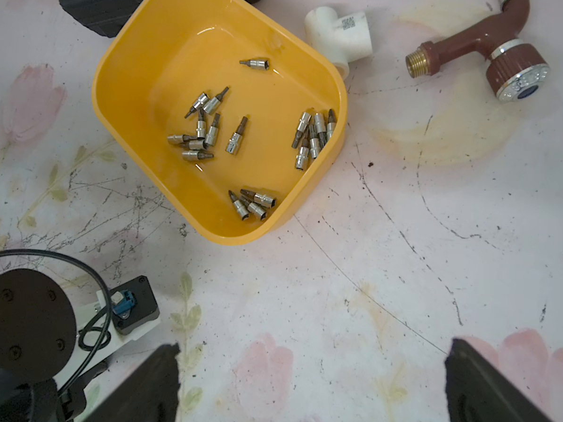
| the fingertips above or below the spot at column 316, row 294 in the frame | below |
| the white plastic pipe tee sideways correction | 2 cm to the right |
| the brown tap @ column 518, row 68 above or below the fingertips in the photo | above |
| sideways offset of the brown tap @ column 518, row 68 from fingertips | 15 cm to the right |
